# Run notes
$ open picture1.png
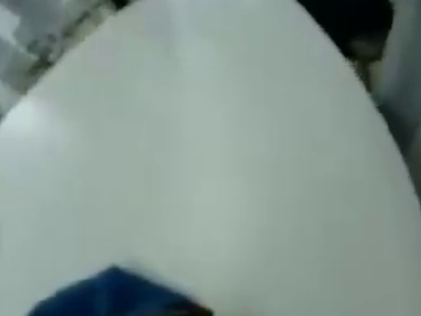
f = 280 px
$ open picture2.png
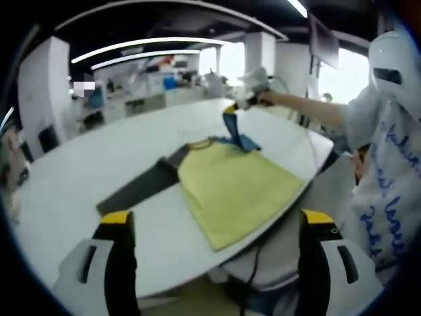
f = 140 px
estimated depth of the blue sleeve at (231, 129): 50.4 cm
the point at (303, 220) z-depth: 8.7 cm
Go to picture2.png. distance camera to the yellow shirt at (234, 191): 39.7 cm
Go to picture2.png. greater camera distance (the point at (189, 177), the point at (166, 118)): the point at (166, 118)
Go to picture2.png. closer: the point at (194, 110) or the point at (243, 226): the point at (243, 226)
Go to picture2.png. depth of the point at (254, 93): 38.9 cm
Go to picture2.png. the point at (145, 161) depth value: 51.4 cm
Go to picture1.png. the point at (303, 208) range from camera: 17.2 cm
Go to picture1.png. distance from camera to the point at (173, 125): 27.3 cm
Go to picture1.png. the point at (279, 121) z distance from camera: 21.5 cm
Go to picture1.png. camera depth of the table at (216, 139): 23.6 cm
